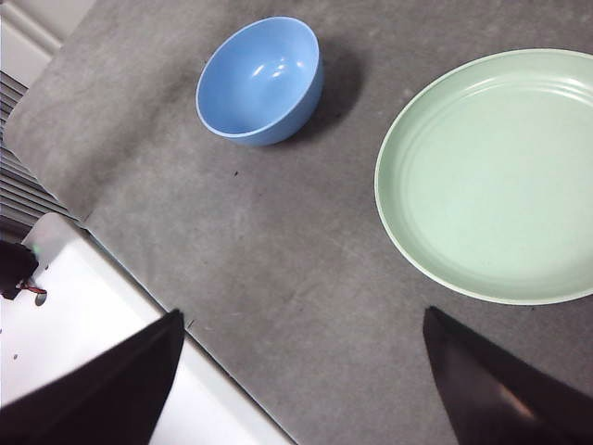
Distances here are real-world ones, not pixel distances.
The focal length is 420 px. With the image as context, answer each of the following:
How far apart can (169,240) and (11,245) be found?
220mm

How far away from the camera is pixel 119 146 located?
539 mm

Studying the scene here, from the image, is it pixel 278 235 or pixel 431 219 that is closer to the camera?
pixel 431 219

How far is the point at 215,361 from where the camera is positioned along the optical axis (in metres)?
0.377

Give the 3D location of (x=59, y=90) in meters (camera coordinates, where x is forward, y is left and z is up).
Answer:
(0.651, 0.379, 0.203)

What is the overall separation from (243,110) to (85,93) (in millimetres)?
312

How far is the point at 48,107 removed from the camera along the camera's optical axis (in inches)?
25.55

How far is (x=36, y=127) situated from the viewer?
64.2 centimetres

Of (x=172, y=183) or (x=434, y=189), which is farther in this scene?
(x=172, y=183)

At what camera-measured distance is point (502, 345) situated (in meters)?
0.284

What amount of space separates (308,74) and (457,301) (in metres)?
0.264

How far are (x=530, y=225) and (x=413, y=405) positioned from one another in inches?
5.97

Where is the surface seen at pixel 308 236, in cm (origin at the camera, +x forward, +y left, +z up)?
(37.7, -0.4, -1.4)

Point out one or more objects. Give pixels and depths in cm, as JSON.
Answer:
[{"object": "green plate", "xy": [496, 176], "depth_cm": 32.4}, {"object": "blue bowl", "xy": [260, 80], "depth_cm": 46.1}]

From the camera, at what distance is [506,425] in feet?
0.267

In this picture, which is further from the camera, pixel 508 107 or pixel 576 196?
pixel 508 107

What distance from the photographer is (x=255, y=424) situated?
33.3 centimetres

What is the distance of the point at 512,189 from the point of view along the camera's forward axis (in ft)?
1.033
